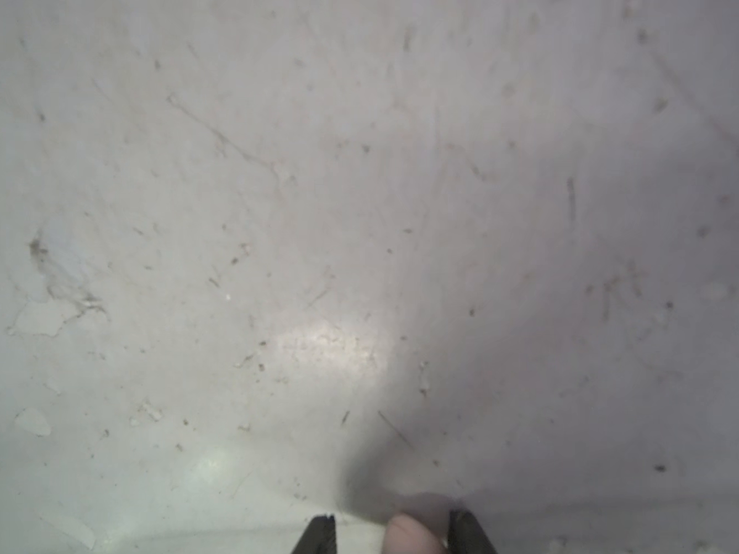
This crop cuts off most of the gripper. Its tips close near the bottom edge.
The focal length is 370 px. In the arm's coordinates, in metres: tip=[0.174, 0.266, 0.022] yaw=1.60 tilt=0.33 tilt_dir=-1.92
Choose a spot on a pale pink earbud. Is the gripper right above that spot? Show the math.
Pale pink earbud: pixel (411, 550)
Spot straight below the gripper: (389, 518)
Gap right in the image ≈ 0.007 m
Gap up in the image ≈ -0.004 m
Image right, in the arm's axes = (cos(yaw), sin(yaw)) = (cos(1.60), sin(1.60)) = (-0.029, 1.000)
Image up, in the arm's axes = (-sin(yaw), cos(yaw)) = (-1.000, -0.029)
Move = gap right · image right + gap up · image up = 0.007 · (-0.029, 1.000) + (-0.004) · (-1.000, -0.029) = (0.004, 0.007) m
Goal = tip + move = (0.174, 0.266) + (0.004, 0.007) = (0.178, 0.273) m
Distance to move = √(0.004² + 0.007²) = 0.008 m
Lined up (within 0.02 m)? 0.008 < 0.02, so yes
